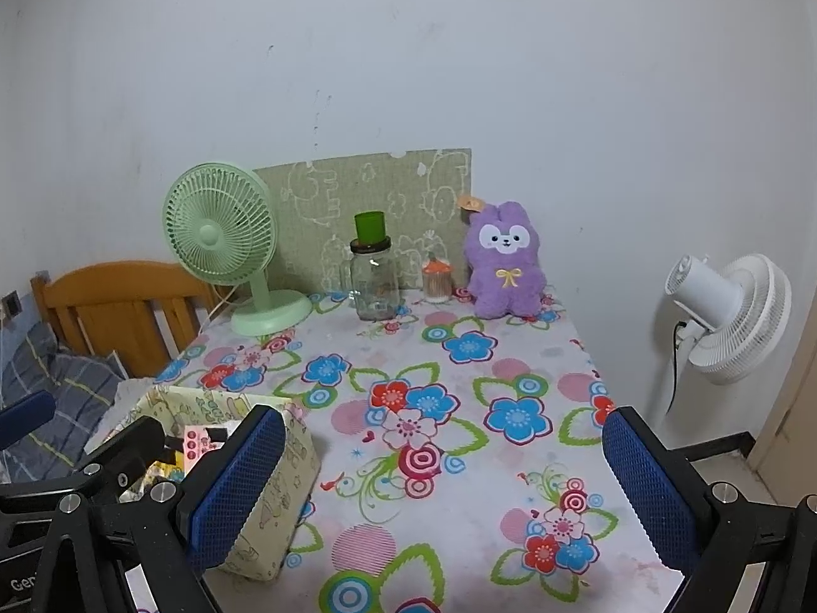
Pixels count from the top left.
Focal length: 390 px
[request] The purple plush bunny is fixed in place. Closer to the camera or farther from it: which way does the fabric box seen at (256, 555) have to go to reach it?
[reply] farther
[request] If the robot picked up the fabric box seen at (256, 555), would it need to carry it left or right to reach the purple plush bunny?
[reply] right
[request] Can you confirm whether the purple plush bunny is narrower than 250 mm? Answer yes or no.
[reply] yes
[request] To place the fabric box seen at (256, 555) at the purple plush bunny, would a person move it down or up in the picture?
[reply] up
